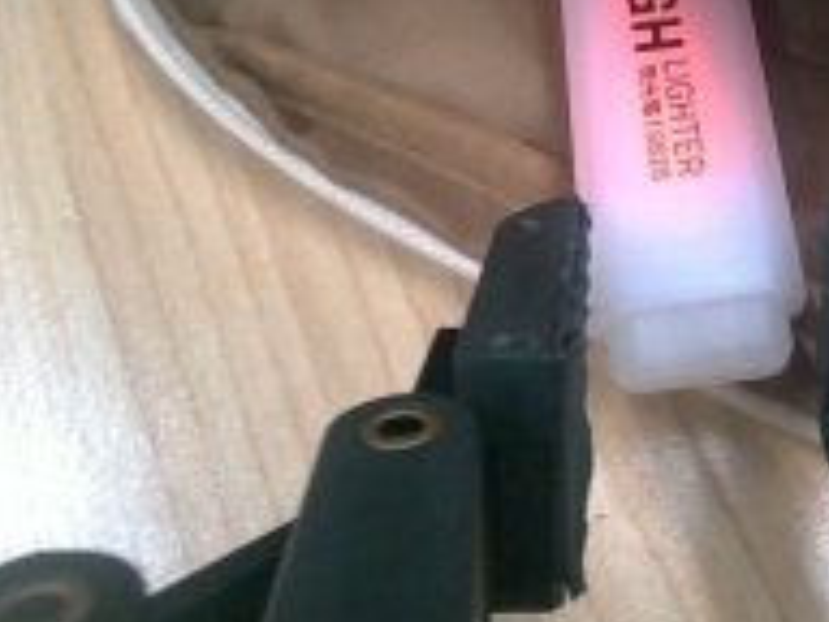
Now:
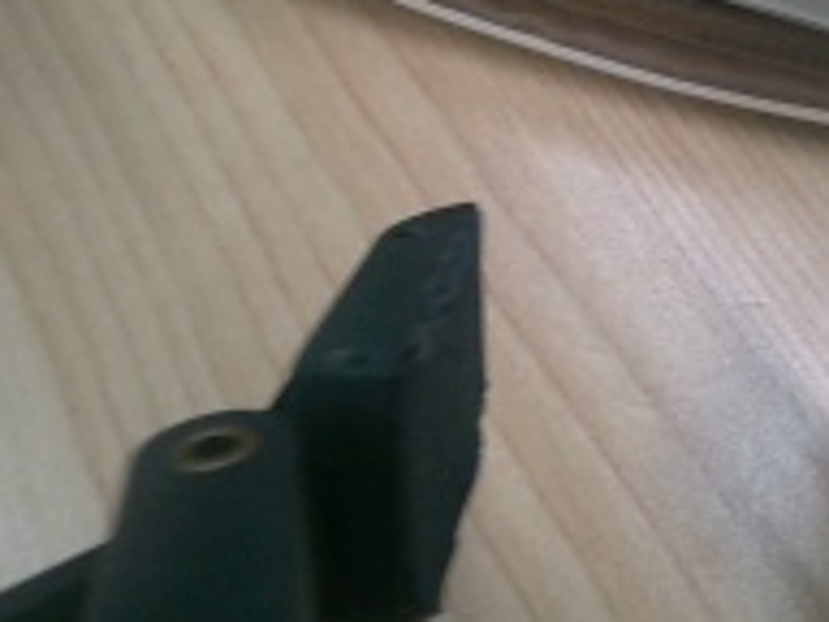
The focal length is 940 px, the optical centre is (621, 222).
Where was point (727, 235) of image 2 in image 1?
out of view
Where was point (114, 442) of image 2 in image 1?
out of view
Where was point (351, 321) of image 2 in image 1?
on the gripper
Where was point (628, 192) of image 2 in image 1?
out of view
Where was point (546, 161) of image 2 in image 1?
out of view
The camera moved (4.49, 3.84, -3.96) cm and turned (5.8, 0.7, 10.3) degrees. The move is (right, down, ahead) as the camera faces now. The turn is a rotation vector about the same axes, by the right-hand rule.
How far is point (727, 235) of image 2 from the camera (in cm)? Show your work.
In image 1: out of view, so can't triangulate
Depth by eye ≈ 15.1 cm
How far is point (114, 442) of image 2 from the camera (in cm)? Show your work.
In image 1: out of view, so can't triangulate
Depth by eye ≈ 14.0 cm
